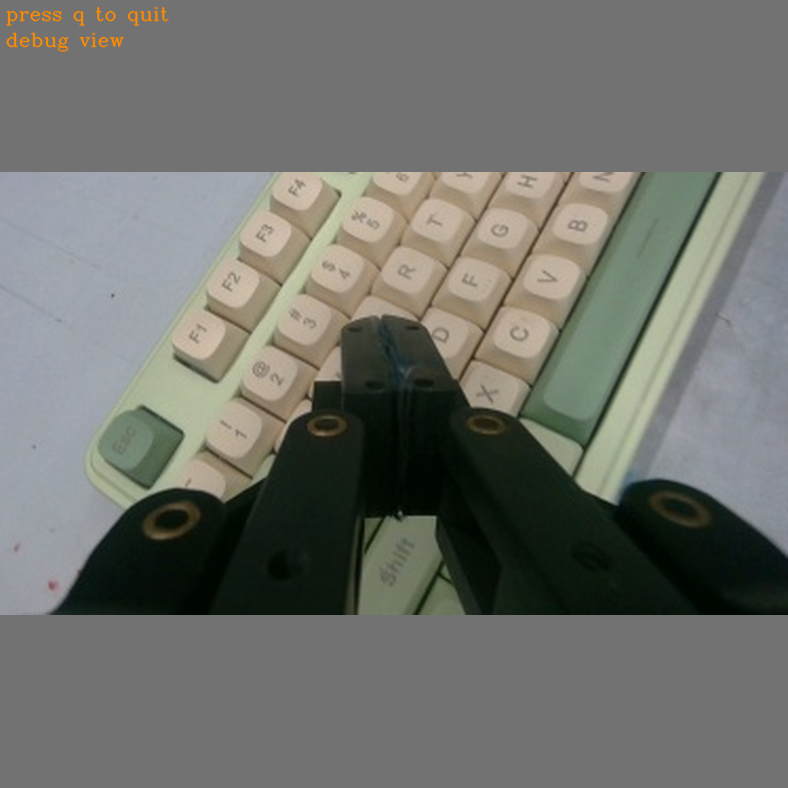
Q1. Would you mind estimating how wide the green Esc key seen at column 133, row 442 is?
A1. around 1.9cm

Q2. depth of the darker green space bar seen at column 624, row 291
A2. around 12.3cm

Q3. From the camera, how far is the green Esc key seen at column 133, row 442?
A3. around 13.2cm

